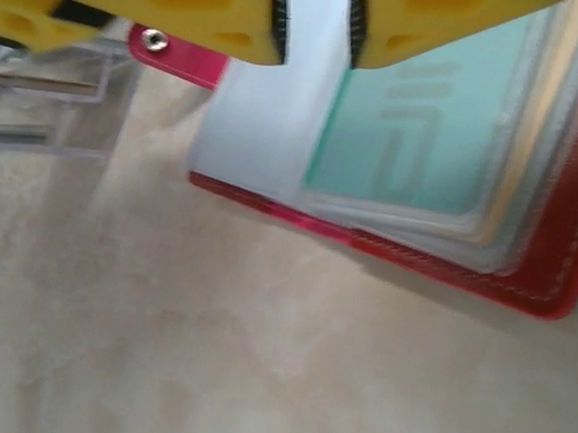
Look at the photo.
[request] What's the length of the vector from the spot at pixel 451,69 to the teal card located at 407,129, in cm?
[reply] 1.8
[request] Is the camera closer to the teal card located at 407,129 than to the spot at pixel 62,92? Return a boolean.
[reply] true
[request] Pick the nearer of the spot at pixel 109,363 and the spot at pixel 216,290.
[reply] spot at pixel 216,290
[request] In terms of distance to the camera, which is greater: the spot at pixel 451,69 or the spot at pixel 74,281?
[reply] spot at pixel 74,281
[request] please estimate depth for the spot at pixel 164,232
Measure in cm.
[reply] 21.9
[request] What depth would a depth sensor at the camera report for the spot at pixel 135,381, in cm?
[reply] 19.7
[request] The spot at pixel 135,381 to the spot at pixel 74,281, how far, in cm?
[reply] 9.8
